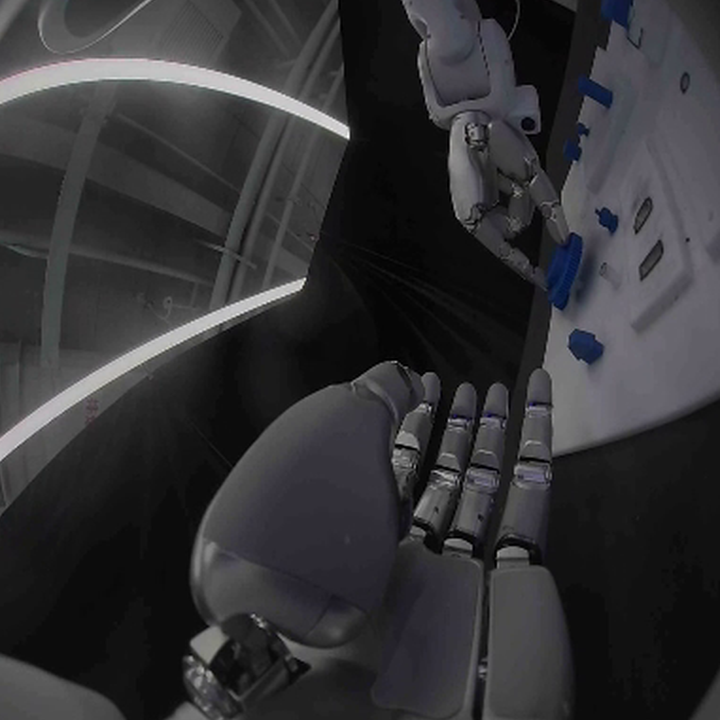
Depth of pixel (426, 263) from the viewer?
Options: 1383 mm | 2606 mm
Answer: 1383 mm
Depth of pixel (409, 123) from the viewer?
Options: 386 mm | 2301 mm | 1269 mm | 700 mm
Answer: 1269 mm
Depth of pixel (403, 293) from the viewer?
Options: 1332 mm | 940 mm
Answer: 1332 mm
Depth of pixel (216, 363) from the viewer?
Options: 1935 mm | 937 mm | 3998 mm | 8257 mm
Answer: 937 mm
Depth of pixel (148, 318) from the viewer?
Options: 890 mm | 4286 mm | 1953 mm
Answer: 1953 mm
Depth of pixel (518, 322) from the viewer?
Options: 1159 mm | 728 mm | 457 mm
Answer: 1159 mm
